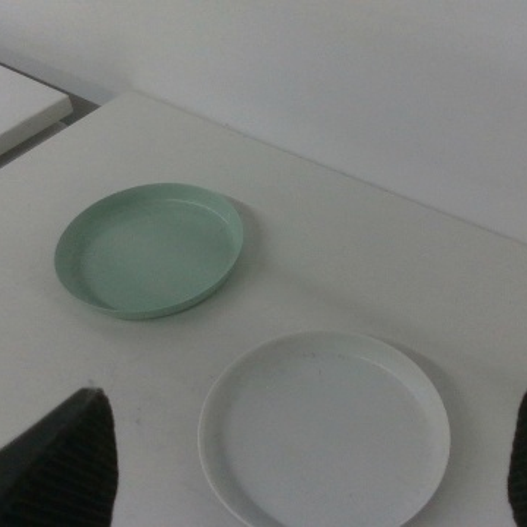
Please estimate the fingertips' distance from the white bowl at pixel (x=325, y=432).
Approximately 41.3 centimeters
